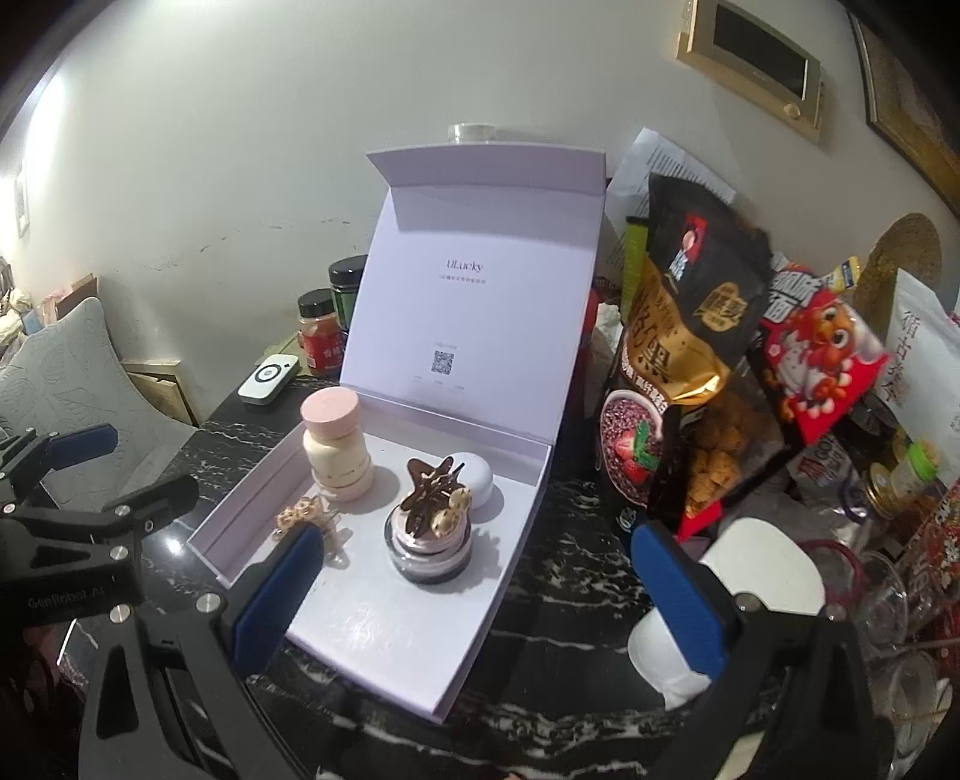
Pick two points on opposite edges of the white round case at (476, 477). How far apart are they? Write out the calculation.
Actual size ≈ 4.7 cm
Edges: (464, 452), (487, 501)
Size in the image = √((487 − 464)² + (501 − 452)²) = 54 px
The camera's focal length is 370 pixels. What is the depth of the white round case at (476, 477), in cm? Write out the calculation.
Depth = focal length × actual size / size in the image = 370 × 4.7 / 54 = 32.2 cm
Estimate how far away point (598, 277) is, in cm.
41.9
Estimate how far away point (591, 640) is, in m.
0.224
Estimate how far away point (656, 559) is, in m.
0.091
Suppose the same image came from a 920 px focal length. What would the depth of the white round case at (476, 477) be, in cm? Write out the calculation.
Depth = focal length × actual size / size in the image = 920 × 4.7 / 54 = 80.1 cm
